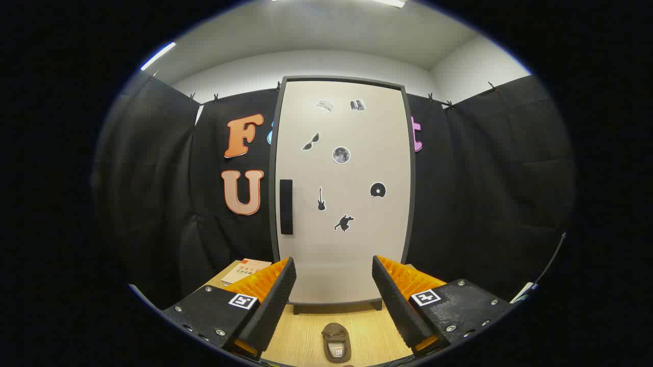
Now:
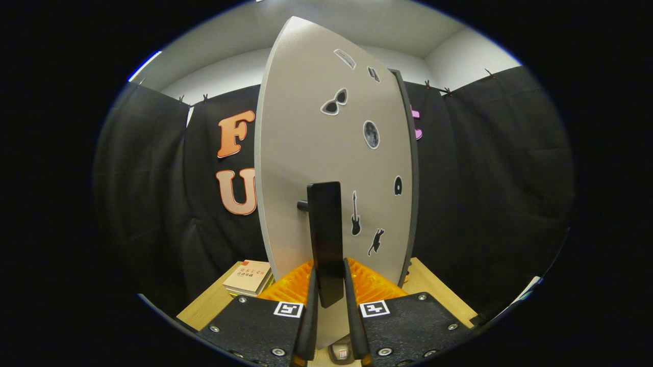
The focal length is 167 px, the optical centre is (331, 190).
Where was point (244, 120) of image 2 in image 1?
[253, 123]
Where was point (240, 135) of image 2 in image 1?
[248, 137]
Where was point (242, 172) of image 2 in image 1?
[247, 173]
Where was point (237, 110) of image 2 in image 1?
[247, 112]
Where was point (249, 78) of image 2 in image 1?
[258, 82]
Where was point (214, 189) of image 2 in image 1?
[218, 188]
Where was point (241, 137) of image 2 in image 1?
[248, 139]
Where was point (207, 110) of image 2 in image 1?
[216, 110]
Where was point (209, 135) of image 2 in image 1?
[217, 135]
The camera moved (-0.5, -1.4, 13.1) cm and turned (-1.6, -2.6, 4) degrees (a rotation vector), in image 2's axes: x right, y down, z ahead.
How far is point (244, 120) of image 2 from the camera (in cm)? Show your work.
In image 1: (253, 123)
Lens distortion: too large to triangulate
Depth ≈ 75.7 cm
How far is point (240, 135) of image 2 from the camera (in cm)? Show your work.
In image 1: (248, 137)
Lens distortion: too large to triangulate
Depth ≈ 76.5 cm
